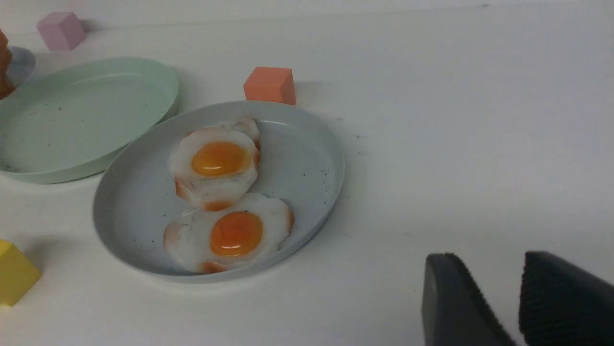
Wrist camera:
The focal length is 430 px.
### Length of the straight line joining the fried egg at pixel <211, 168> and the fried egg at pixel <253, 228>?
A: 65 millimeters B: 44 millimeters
A

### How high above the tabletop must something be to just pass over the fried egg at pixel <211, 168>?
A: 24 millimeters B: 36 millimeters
A

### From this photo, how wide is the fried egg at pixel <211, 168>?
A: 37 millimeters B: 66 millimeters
B

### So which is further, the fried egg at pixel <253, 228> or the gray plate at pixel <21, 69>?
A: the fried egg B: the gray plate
B

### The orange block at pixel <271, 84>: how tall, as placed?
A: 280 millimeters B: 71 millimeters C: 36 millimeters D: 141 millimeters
C

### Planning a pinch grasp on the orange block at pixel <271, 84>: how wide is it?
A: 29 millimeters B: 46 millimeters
B

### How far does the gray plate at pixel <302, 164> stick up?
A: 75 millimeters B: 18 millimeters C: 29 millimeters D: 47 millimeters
B

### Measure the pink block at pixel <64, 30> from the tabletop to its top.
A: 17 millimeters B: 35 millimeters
B

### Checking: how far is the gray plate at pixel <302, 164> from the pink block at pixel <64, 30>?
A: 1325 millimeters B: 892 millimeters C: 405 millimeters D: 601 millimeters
C

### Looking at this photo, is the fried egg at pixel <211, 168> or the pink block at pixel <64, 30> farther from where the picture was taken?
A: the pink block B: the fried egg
A

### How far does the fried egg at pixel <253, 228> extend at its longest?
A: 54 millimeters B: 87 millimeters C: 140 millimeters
B

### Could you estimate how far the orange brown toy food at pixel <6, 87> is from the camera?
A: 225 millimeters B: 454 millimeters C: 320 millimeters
B

